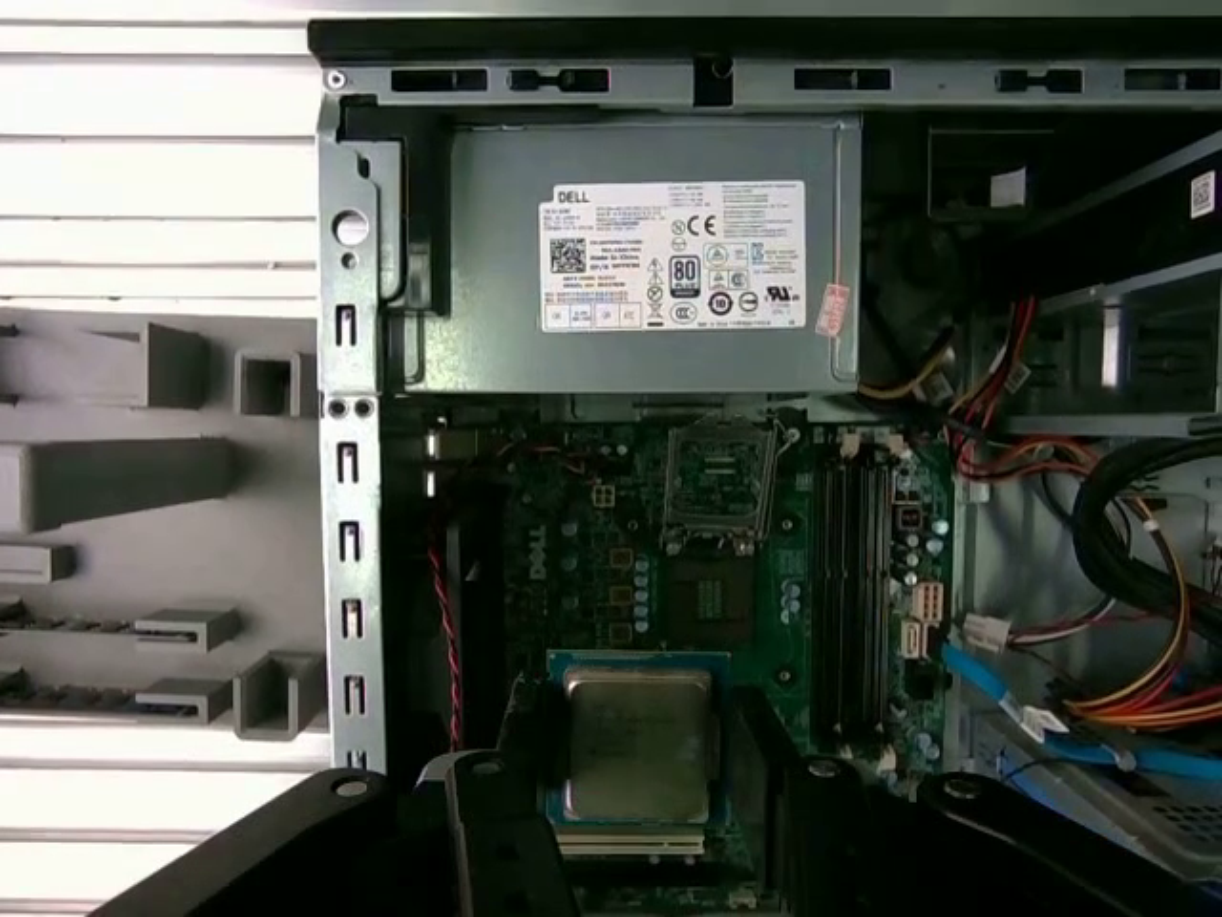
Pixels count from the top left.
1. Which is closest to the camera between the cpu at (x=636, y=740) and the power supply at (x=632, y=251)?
cpu
